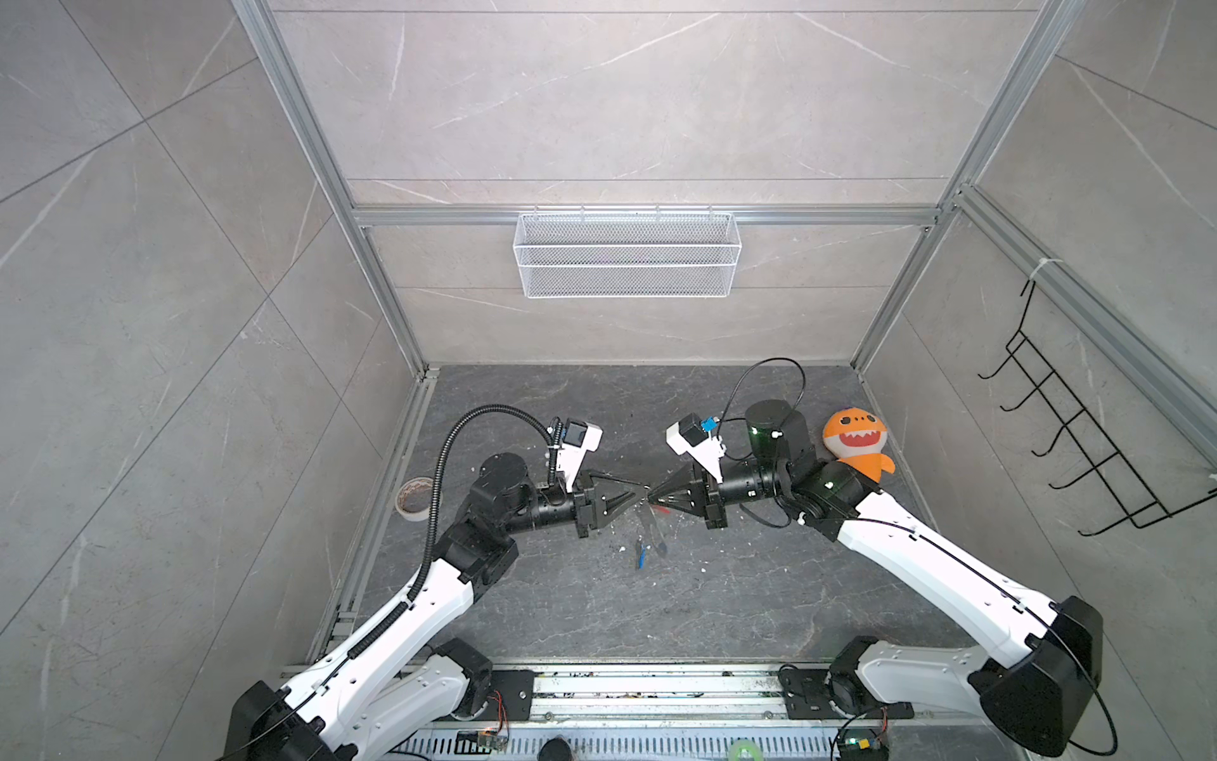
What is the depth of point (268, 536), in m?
0.75
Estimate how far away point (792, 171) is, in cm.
87.9
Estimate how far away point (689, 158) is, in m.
0.86
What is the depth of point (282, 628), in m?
0.77
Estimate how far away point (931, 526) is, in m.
1.00
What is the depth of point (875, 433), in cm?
98.1
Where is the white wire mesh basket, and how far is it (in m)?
(700, 260), 0.901 m
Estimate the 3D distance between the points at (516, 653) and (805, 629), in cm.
51.1
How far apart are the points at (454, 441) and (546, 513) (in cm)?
15.0
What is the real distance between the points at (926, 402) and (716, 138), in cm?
72.3
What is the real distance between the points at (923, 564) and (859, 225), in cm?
76.6
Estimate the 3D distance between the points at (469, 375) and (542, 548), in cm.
52.7
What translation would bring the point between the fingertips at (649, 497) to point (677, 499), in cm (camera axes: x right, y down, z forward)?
3.9, 0.2, -0.2
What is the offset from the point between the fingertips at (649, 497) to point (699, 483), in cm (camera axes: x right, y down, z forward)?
6.3, -2.8, -4.7
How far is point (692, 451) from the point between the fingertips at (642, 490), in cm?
10.4
